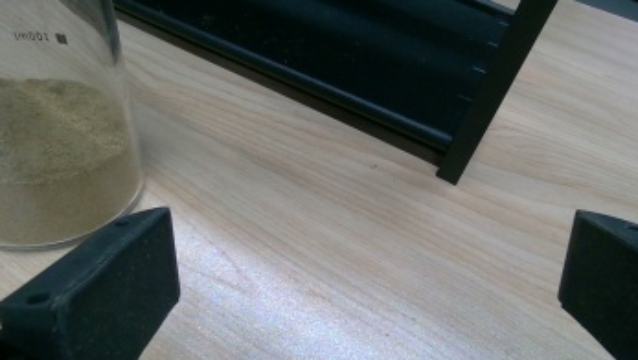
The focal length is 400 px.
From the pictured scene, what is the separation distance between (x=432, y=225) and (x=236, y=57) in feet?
0.284

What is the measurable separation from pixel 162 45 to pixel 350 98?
0.073 meters

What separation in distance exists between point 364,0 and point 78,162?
0.496 feet

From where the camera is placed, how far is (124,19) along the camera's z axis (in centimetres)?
15.5

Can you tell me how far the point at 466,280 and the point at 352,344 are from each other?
0.034 metres

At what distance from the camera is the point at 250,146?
11.7 cm

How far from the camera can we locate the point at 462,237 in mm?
105

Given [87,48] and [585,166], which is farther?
[585,166]

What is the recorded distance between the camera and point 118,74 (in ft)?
0.259

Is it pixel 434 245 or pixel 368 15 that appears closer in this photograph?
pixel 434 245

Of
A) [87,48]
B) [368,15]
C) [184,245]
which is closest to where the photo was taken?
[87,48]

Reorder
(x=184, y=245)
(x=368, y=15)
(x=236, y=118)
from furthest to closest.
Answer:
(x=368, y=15) > (x=236, y=118) > (x=184, y=245)

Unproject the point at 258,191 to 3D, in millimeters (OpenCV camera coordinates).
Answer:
(-16, 3, 105)

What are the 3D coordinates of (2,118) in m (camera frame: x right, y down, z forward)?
(-0.050, -0.010, 0.065)

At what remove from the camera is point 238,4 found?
6.44 inches

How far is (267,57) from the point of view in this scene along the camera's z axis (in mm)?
137

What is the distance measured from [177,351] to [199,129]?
6.5 centimetres

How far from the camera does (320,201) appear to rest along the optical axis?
0.347 ft

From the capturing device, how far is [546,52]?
203 mm

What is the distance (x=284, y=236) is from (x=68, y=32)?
5.7cm

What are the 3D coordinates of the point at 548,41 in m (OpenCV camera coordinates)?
(0.125, -0.075, 0.214)

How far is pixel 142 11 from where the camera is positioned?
151 mm

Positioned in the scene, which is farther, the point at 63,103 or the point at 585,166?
the point at 585,166
